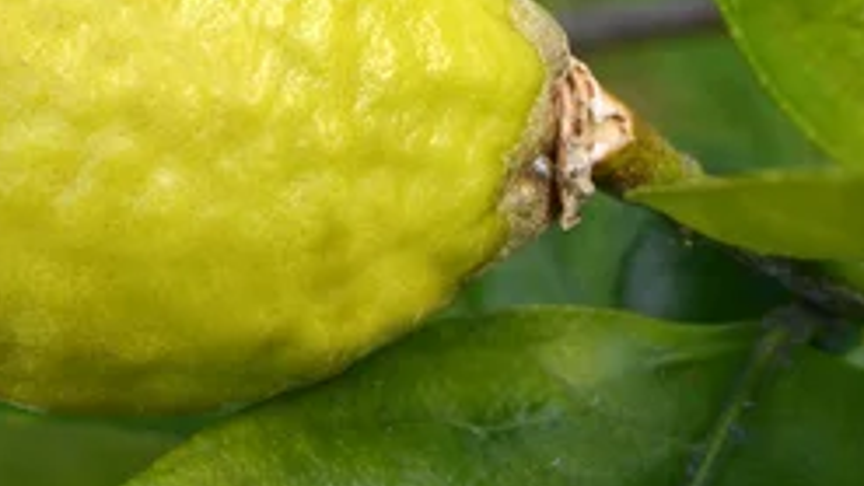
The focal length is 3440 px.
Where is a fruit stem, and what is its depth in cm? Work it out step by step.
Location: (610, 145)
Edges: (561, 99), (666, 183)
Size in pixels = √((666 − 561)² + (183 − 99)²) = 134 px
True size ≈ 1.3 cm
Distance from the camera = focal length × true size ÷ size in pixels = 3440 × 1.3 ÷ 134 = 33.4 cm
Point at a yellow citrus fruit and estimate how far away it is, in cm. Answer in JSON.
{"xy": [117, 96], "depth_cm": 30.4}
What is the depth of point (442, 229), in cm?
32.3
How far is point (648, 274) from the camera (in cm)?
40.7
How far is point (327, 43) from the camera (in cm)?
31.2
